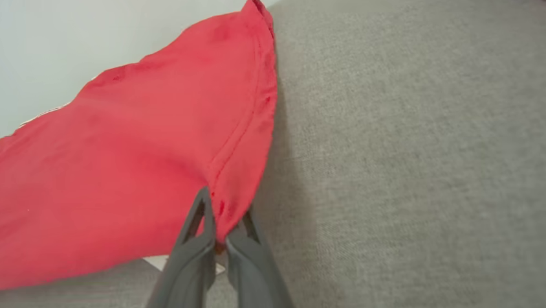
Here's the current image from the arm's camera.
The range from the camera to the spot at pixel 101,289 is 17.1 cm.
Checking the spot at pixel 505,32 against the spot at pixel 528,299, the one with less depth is the spot at pixel 528,299.
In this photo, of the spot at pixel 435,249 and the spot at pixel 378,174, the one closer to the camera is the spot at pixel 435,249.
